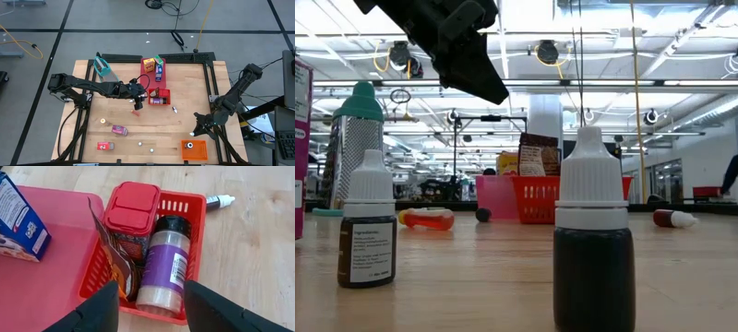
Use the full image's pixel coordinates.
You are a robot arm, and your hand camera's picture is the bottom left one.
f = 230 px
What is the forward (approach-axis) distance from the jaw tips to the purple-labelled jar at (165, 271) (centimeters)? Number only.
11.8
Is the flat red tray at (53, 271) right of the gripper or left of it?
left
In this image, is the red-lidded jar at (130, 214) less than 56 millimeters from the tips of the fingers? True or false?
false
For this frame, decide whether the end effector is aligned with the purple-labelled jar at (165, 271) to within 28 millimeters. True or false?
false
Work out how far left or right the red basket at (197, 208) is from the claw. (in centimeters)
7.2 to the right
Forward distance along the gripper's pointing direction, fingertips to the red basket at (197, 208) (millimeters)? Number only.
176
